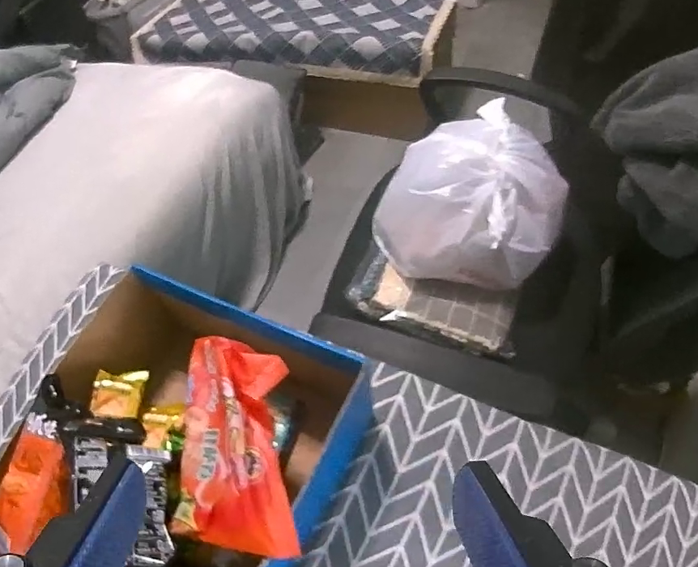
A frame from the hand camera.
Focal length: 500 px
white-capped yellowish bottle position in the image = white-capped yellowish bottle not found
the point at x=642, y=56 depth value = 2.4 feet
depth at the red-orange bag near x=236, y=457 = 0.9 feet
